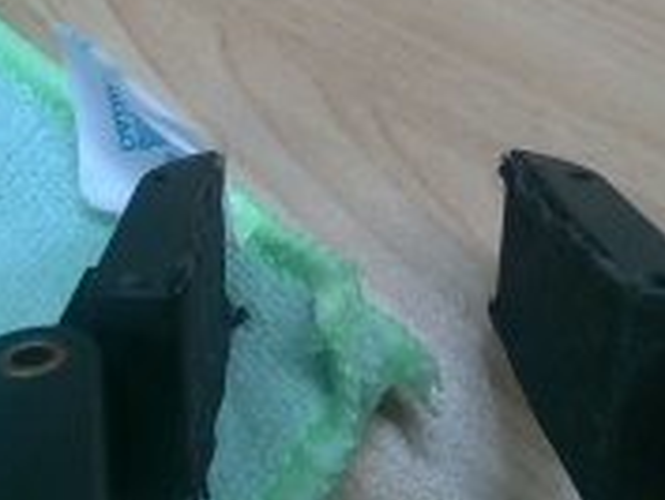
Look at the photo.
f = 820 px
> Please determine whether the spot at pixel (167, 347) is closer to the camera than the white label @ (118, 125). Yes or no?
yes
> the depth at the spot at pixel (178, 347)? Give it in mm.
70 millimetres
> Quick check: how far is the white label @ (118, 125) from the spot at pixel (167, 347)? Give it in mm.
46 millimetres
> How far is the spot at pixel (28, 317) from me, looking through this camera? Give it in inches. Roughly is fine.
4 inches
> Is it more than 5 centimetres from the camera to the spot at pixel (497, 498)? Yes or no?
yes
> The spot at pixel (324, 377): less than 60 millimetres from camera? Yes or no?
no
